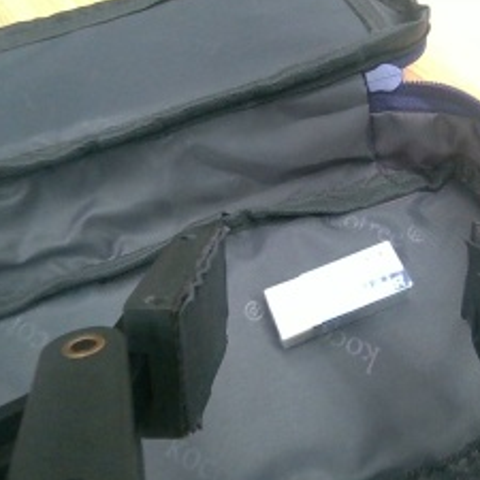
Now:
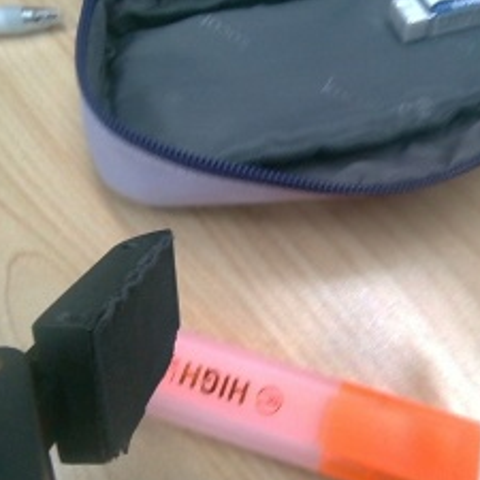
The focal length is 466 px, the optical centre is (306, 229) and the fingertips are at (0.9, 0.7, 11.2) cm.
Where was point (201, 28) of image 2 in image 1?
[8, 337]
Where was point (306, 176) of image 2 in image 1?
out of view
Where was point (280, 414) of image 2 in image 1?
out of view
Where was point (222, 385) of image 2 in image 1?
out of view
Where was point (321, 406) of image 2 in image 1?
out of view
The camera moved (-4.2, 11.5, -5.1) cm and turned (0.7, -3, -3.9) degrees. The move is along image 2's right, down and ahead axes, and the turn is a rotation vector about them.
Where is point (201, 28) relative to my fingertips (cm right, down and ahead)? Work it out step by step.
In image 1: (8, 337)
Lens distortion: small
Corrected for the turn = (8, 337) rotated by (-0.7, 3, 3.9) degrees = (34, 320)
Parallax in y = 320 - 28 = 292 px
Pixels from centre = 320 - 229 = 91 px
Depth = (focal length * move down - pixels from centre * move ahead) / parallax = (466 * 11.5 - 91 * (-5.1)) / 292 = (5359 - (-464.1)) / 292 = 5823.1 / 292 = 19.9 cm
Right of the camera = (x - centre x) * depth / focal length = (201 - 306) * 19.9 / 466 = -4.5 cm
Down from the camera = (y - centre y) * depth / focal length = (28 - 229) * 19.9 / 466 = -8.6 cm
Offset = (right, down, depth) - fingertips = (-4.5, -8.6, 19.9) - (0.9, 0.7, 11.2) = (-5.4, -9.3, 8.7) cm
Between the fingers? no
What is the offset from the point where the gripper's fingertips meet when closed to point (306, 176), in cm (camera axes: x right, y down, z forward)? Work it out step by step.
In image 1: out of view, so can't triangulate
Depth by eye ≈ 15.3 cm
Right of the camera = (x - centre x) * depth / focal length = (306 - 306) * 15.3 / 466 = 0.0 cm
Down from the camera = (y - centre y) * depth / focal length = (176 - 229) * 15.3 / 466 = -1.7 cm
Offset = (right, down, depth) - fingertips = (0.0, -1.7, 15.3) - (0.9, 0.7, 11.2) = (-0.9, -2.4, 4.1) cm
Between the fingers? no
